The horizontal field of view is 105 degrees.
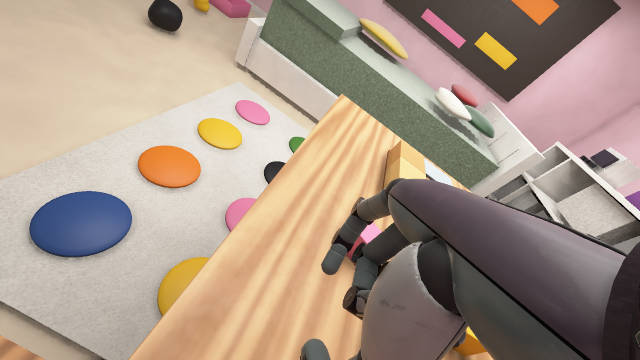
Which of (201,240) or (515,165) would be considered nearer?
(201,240)

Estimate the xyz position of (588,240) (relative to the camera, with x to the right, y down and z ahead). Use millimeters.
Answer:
(66, 15, 61)

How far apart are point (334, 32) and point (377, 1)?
161.0 cm

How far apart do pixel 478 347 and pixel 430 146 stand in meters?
2.034

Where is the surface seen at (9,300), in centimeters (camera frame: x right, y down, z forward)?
(-88.3, 34.3, 70.5)

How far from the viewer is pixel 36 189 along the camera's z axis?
0.898m

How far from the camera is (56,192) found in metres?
0.924

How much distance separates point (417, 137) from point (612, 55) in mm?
2562

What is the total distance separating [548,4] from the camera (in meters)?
2.594

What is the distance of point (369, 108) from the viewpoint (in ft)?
7.186

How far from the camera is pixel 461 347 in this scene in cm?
42.5

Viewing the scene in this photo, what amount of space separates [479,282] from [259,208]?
0.376 m

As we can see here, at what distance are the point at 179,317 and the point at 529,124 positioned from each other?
168.49 inches

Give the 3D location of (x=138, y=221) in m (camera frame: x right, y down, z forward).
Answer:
(-0.738, 0.169, 1.007)

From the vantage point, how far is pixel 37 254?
793mm

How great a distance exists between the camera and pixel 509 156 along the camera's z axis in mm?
2149

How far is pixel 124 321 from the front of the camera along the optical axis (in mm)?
801

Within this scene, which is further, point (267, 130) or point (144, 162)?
point (267, 130)

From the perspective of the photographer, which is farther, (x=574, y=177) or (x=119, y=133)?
(x=574, y=177)

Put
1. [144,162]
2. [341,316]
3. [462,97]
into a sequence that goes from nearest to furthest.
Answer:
[341,316] < [144,162] < [462,97]

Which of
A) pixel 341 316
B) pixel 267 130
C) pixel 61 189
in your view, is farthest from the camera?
pixel 267 130

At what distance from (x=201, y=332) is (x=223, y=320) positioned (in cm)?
2.4

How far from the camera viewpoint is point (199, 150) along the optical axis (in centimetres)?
140.1
